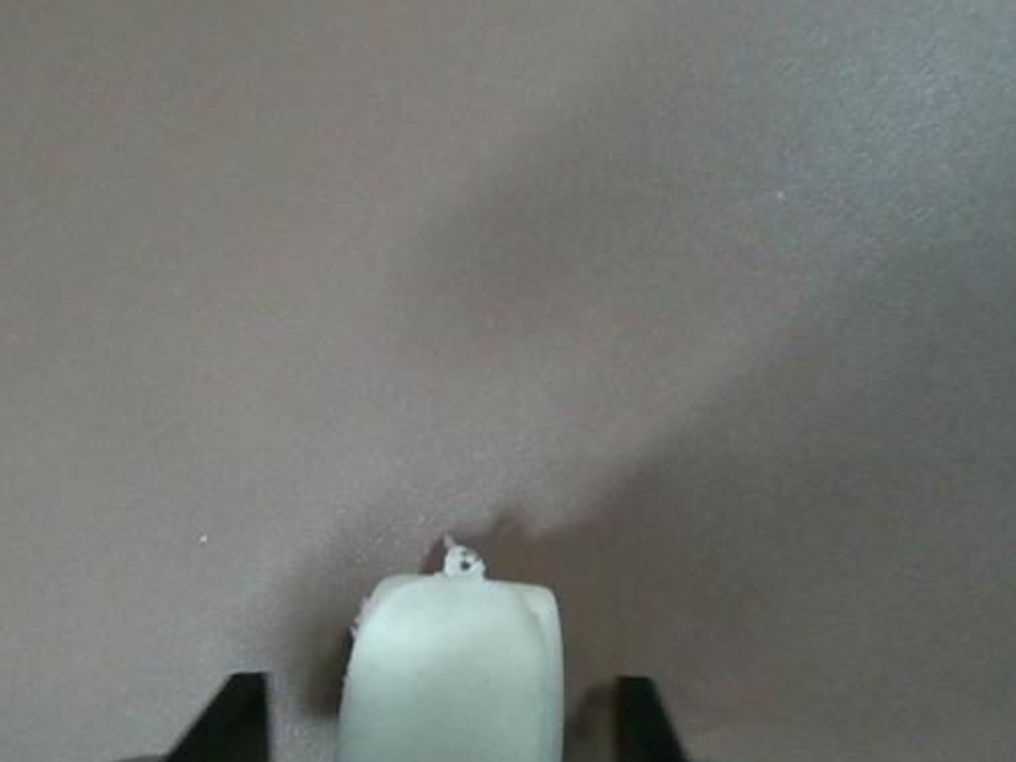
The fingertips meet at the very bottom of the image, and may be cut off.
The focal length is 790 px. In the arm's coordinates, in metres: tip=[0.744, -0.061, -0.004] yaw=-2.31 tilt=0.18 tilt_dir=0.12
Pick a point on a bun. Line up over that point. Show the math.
Bun: pixel (449, 744)
Spot straight below the gripper: (439, 737)
Offset right in the picture: about 0.010 m
Offset up in the picture: about 0.013 m
Picture right, in the arm's axes = (cos(yaw), sin(yaw)) = (cos(-2.31), sin(-2.31)) = (-0.674, -0.739)
Picture up, in the arm's axes = (-sin(yaw), cos(yaw)) = (0.739, -0.674)
Move = offset right * picture right + offset up * picture up = 0.010 * (-0.674, -0.739) + 0.013 * (0.739, -0.674) = (0.003, -0.016) m
Target = tip + move = (0.744, -0.061) + (0.003, -0.016) = (0.747, -0.077) m
Distance to move = sqrt(0.003^2 + (-0.016)^2) = 0.016 m
Lined up to begin with (within 0.02 m)? 0.016 < 0.02, so yes
